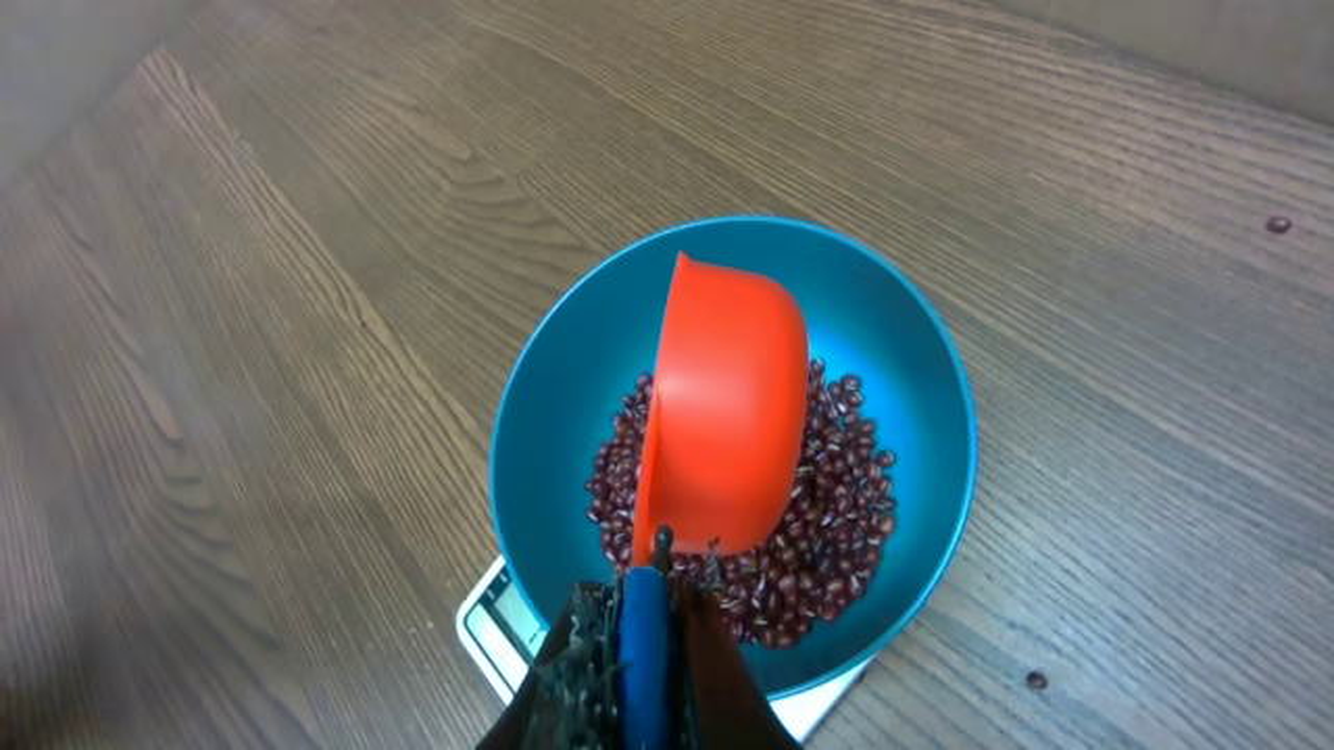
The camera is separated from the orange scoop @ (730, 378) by 12.0 centimetres.
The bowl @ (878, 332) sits 25.5 centimetres from the camera.
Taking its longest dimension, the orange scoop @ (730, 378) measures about 5.5 centimetres.
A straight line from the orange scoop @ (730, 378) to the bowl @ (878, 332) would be 15.3 centimetres long.
